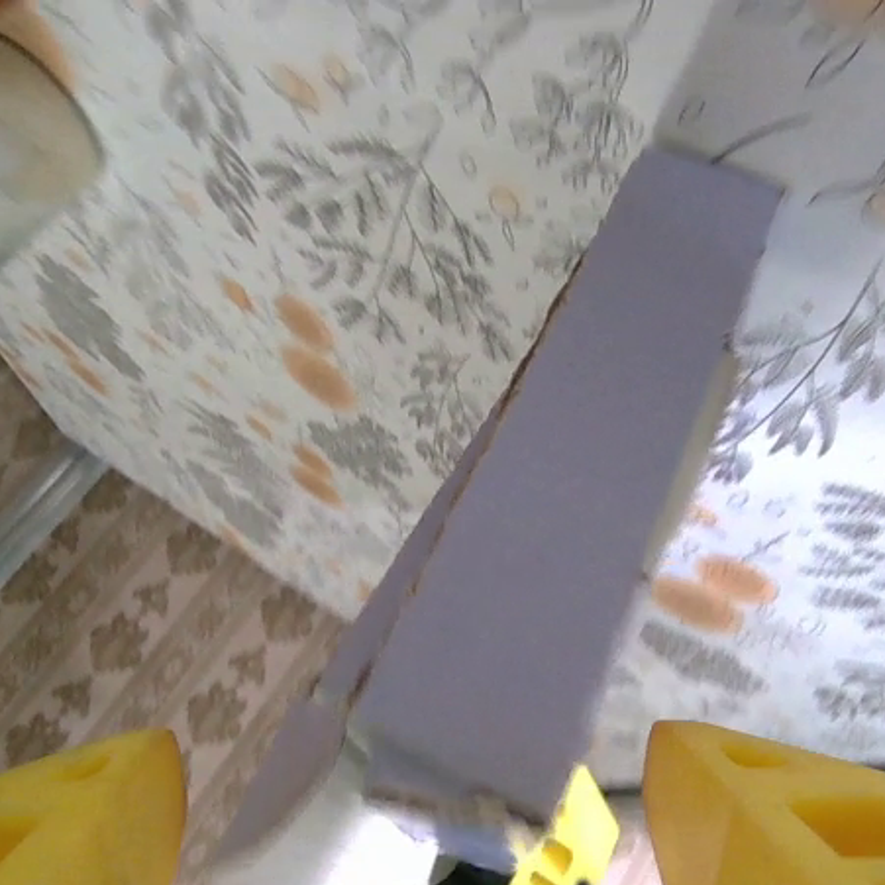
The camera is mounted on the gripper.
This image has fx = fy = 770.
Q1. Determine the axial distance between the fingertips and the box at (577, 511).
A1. Close to 3.6 cm.

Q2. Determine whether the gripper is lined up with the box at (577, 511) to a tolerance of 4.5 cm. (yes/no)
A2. yes

